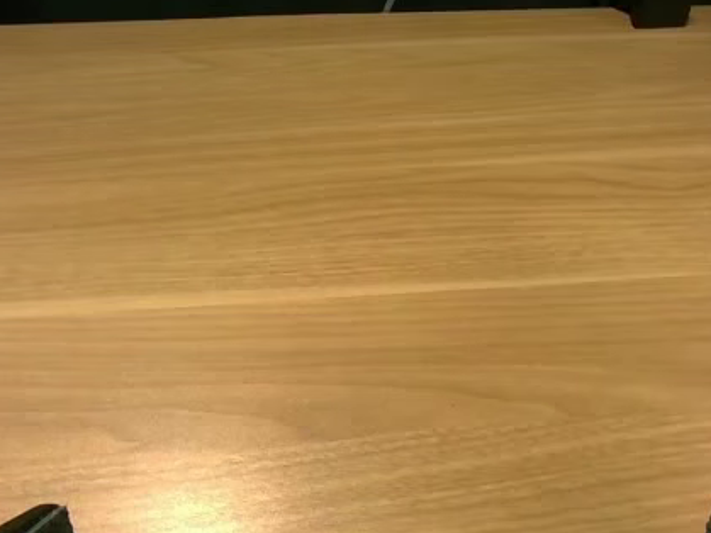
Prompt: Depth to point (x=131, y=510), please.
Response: Approx. 0.227 meters

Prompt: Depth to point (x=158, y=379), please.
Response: Approx. 0.273 meters

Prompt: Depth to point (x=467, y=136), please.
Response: Approx. 0.418 meters

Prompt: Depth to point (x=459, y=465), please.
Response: Approx. 0.236 meters

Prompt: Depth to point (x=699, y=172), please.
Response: Approx. 0.383 meters

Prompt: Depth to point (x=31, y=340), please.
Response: Approx. 0.292 meters

